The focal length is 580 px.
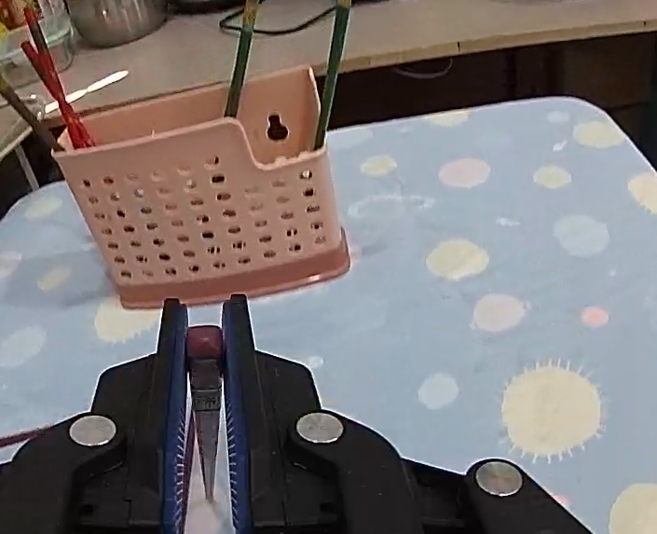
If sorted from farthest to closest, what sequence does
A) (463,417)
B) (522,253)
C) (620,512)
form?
(522,253) → (463,417) → (620,512)

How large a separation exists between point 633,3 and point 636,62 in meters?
0.128

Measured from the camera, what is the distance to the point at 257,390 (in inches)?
3.50

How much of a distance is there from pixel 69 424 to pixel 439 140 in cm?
53.2

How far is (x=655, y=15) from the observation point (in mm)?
665

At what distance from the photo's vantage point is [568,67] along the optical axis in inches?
31.95

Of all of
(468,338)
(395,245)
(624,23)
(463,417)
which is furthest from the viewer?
(624,23)

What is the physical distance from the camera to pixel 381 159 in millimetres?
552

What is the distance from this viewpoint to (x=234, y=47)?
77.3 cm

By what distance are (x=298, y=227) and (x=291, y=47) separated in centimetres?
42.5

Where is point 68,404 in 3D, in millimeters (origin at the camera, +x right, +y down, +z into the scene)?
(-180, 104, 376)

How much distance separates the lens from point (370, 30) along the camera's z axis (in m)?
0.742

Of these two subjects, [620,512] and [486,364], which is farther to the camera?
[486,364]

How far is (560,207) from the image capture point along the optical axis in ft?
1.480

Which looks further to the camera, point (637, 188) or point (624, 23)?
point (624, 23)

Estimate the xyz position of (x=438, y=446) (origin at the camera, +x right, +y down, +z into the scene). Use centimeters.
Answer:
(6.6, 10.4, 32.0)

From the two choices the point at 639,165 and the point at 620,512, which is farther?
the point at 639,165

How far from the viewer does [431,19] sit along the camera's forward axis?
74.5cm

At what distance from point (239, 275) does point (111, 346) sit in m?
0.113

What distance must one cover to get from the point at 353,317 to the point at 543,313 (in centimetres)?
13.3

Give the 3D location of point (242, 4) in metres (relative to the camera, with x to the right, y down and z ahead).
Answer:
(-0.141, -0.462, 0.939)

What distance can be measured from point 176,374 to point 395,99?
2.582 feet

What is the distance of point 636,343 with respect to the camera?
339mm
